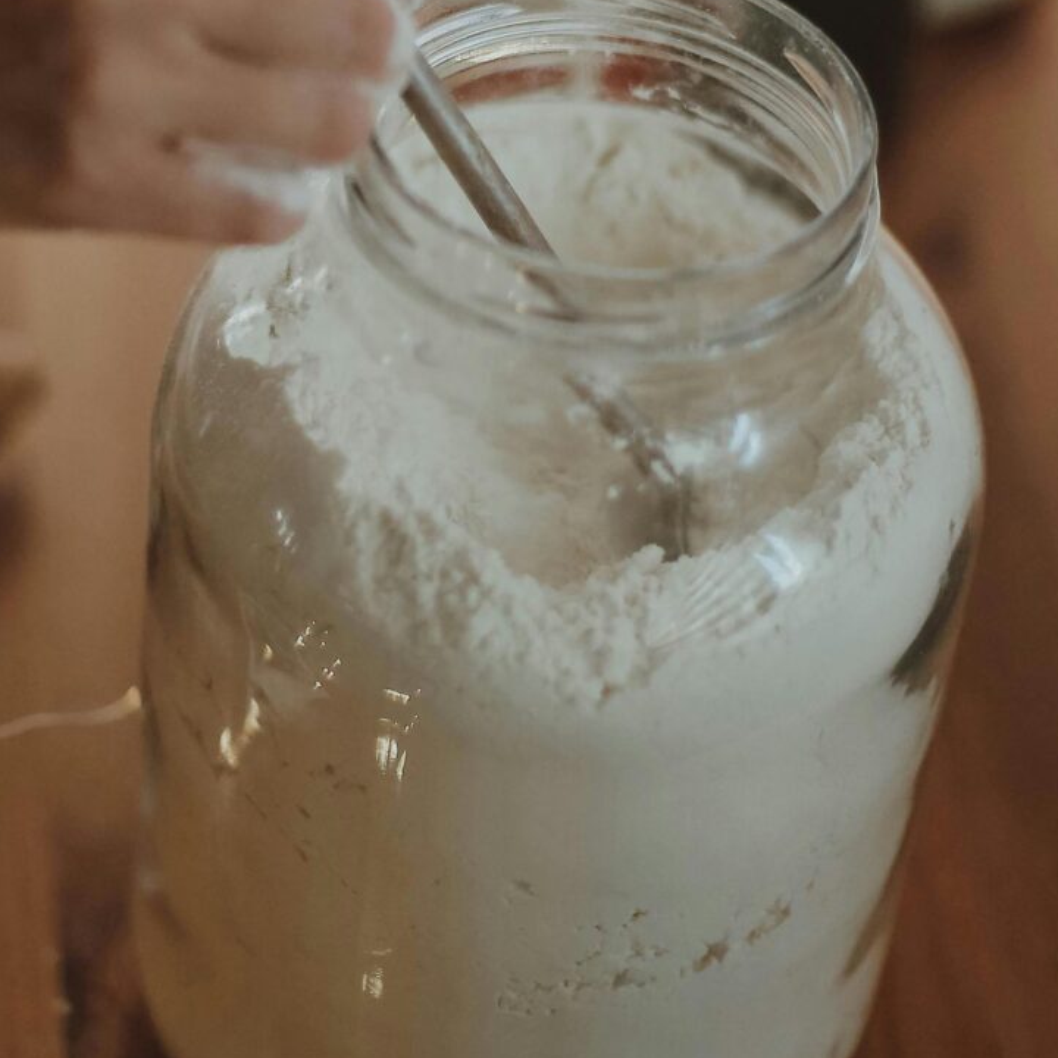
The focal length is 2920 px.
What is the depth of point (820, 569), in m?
0.59
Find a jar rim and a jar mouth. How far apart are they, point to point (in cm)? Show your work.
Jar rim: pixel (634, 284), depth ≈ 56.2 cm
Jar mouth: pixel (648, 36), depth ≈ 67.2 cm
Difference in the image plane ≈ 6.1 cm
Depth difference = 67.2 − 56.2 = 11.0 cm
Distance = √(difference in the image plane² + depth difference²) = √(6.1² + 11.0²) = 12.6 cm
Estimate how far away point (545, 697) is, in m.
0.57
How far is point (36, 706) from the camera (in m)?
0.80
